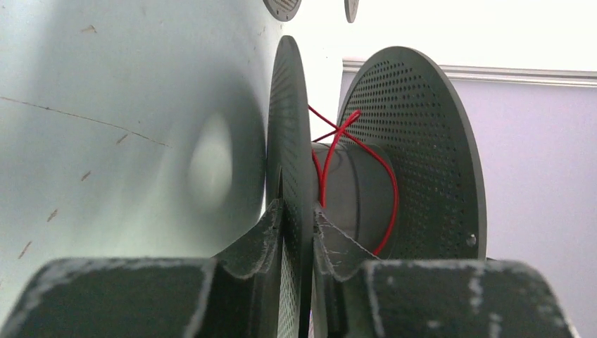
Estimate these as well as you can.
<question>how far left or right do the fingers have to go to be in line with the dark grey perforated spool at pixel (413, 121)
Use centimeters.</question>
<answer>Close to 7.3 cm to the right.</answer>
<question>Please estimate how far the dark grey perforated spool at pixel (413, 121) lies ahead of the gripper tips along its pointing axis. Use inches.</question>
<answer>2.5 in along the approach axis.</answer>
